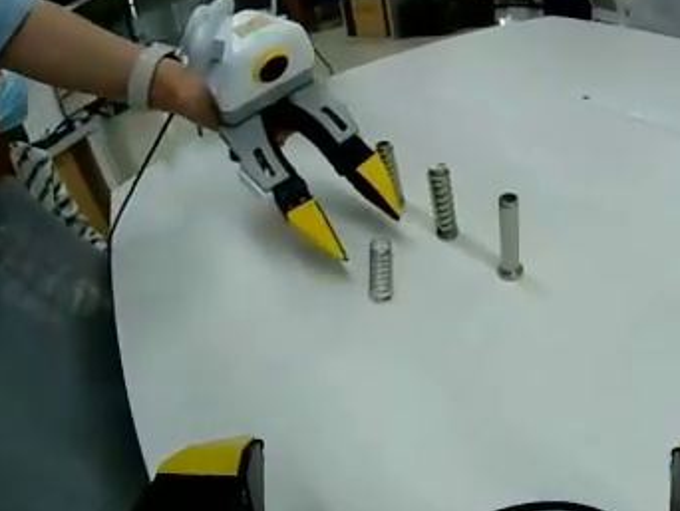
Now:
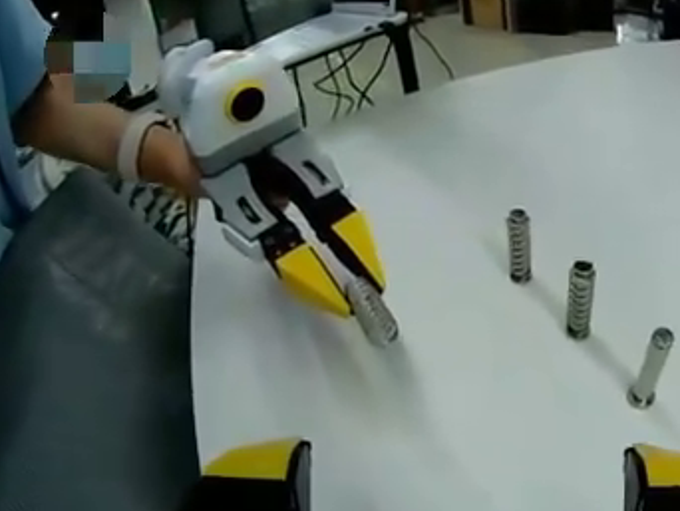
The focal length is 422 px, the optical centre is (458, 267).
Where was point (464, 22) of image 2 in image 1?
[347, 34]
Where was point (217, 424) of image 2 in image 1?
[148, 378]
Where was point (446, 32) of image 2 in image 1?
[331, 45]
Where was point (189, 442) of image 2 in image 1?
[127, 414]
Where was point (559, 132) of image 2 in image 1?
[430, 102]
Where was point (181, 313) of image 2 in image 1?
[108, 305]
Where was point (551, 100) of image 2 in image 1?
[424, 80]
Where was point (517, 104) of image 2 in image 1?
[393, 87]
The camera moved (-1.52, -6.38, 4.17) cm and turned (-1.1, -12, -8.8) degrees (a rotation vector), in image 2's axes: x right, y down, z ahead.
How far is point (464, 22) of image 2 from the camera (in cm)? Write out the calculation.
Match in image 1: (347, 34)
Lens distortion: too large to triangulate
Depth by eye ≈ 478.2 cm
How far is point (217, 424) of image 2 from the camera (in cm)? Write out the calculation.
Match in image 1: (148, 378)
Lens distortion: too large to triangulate
Depth by eye ≈ 24.3 cm
